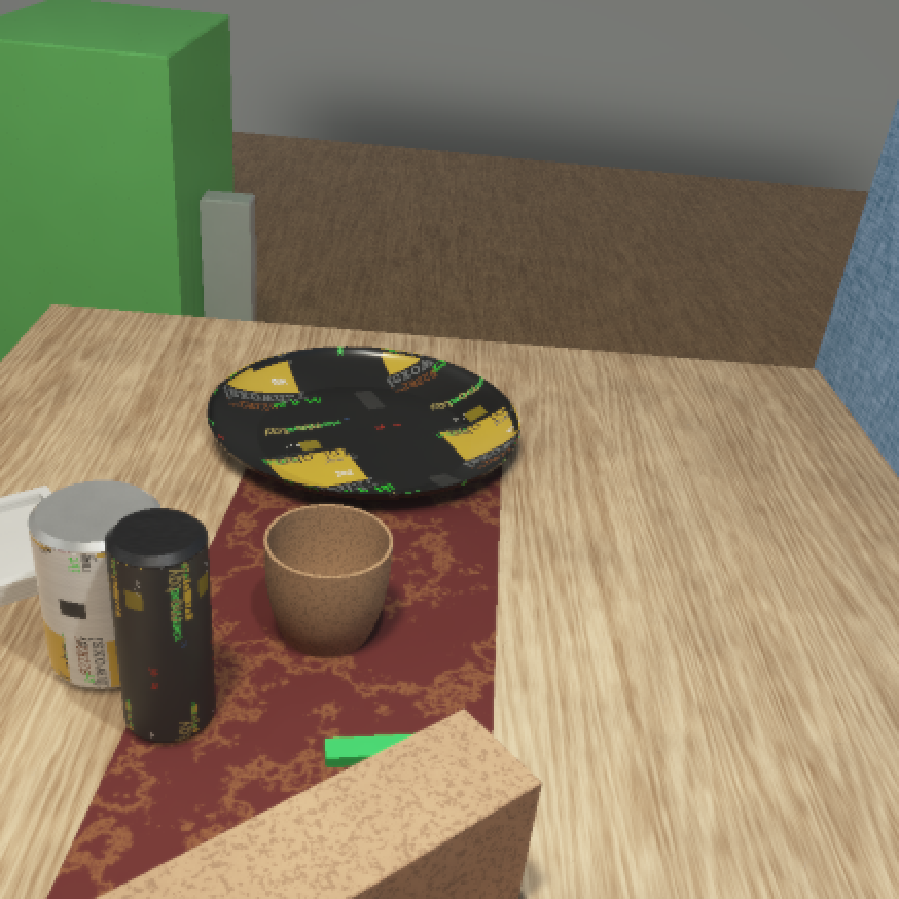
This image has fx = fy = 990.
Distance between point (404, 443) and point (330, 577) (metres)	0.312
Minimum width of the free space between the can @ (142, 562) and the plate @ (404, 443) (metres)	0.207
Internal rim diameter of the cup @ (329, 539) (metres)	0.078
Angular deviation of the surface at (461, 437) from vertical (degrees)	88
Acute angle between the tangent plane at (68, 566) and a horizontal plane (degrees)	90
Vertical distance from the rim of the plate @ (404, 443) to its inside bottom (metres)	0.024
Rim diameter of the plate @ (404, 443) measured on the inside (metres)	0.277
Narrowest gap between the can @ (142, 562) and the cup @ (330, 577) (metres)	0.054
